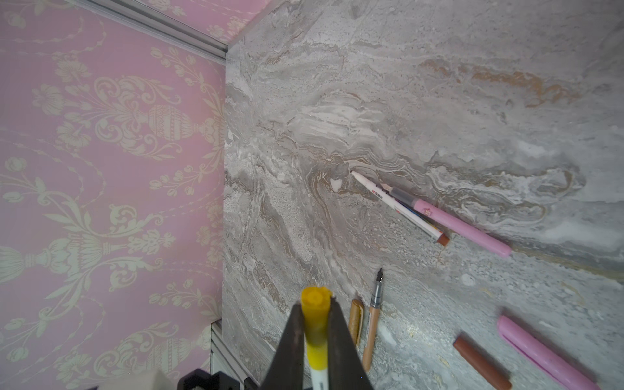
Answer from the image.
| Euclidean distance to the yellow pen cap at x=316, y=320 from fingertips | 11 mm |
